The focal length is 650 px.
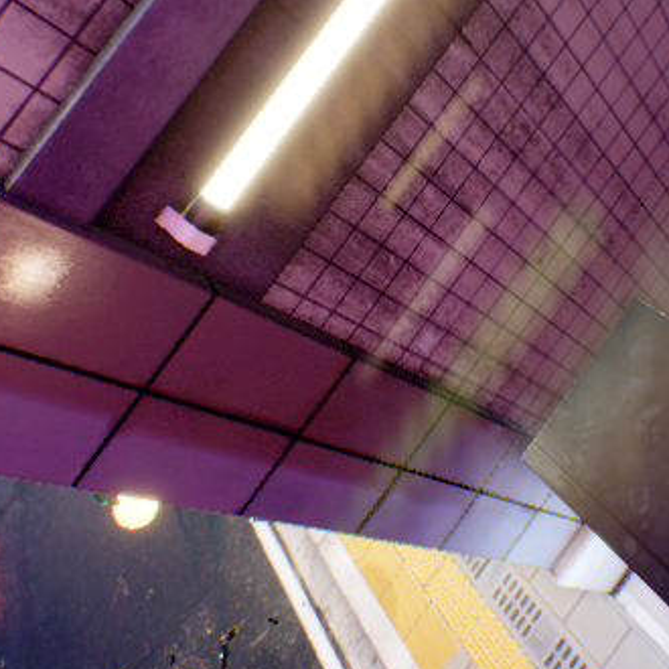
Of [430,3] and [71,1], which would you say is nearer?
[71,1]

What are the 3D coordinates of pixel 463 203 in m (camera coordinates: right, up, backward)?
(0.47, 0.48, -2.27)

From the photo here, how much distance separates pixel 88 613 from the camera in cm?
884

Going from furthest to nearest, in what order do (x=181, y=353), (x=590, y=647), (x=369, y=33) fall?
(x=590, y=647)
(x=181, y=353)
(x=369, y=33)

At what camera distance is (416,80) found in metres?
1.87

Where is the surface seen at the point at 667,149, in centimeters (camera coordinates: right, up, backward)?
(151, 83, -267)

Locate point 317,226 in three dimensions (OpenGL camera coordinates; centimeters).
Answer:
(-5, 35, -203)

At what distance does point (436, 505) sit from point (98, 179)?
206cm

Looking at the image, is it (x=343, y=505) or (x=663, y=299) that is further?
(x=663, y=299)

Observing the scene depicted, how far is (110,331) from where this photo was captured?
1.78 metres

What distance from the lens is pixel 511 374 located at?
2964 millimetres

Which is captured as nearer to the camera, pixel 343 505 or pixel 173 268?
pixel 173 268

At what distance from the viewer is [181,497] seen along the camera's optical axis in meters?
2.22

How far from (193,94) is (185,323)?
0.62 m

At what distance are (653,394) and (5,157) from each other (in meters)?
2.42

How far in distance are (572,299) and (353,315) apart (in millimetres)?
1190

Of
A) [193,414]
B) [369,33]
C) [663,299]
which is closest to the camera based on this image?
[369,33]

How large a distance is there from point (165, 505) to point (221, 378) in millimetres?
6939

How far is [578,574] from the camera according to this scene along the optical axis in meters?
4.02

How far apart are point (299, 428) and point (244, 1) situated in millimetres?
1380

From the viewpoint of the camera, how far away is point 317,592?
6528 millimetres

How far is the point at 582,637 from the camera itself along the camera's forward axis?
15.0 feet

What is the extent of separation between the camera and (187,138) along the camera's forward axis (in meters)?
1.68
